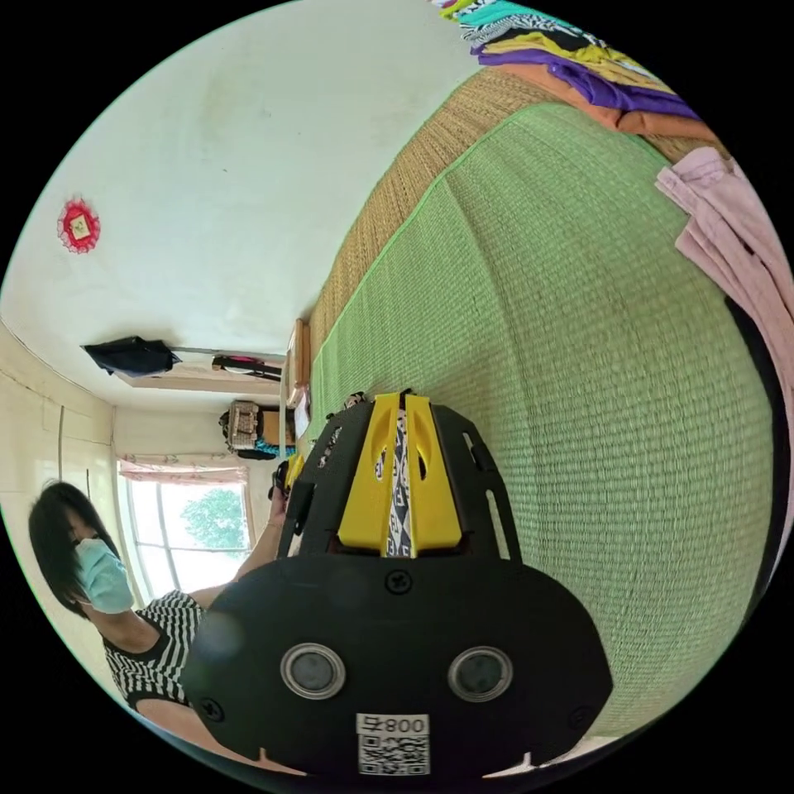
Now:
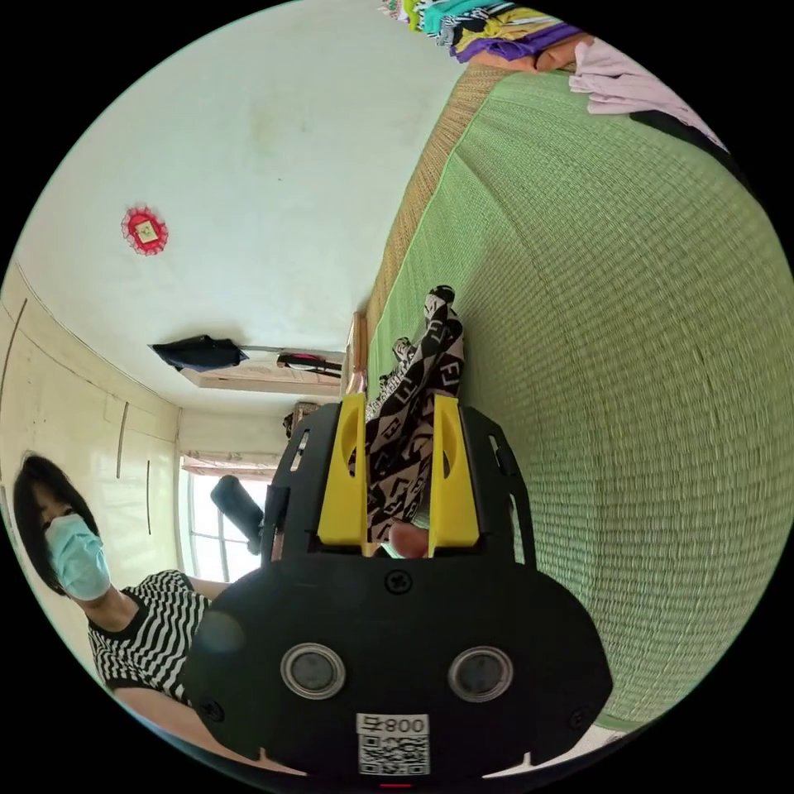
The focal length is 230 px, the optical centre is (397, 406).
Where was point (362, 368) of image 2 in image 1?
[305, 381]
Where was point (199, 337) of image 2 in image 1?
[131, 338]
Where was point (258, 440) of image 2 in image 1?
[194, 439]
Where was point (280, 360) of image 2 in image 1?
[216, 362]
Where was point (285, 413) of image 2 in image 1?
[221, 412]
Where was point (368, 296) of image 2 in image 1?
[312, 304]
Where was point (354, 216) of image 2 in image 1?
[306, 219]
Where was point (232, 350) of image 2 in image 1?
[164, 353]
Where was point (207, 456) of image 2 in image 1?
[143, 460]
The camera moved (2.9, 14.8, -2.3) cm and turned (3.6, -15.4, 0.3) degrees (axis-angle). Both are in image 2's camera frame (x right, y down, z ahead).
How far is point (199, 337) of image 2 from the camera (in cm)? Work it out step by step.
In image 1: (131, 338)
Lens distortion: too large to triangulate
Estimated depth ≈ 125.8 cm
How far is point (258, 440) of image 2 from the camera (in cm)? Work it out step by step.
In image 1: (194, 439)
Lens distortion: too large to triangulate
Estimated depth ≈ 314.9 cm
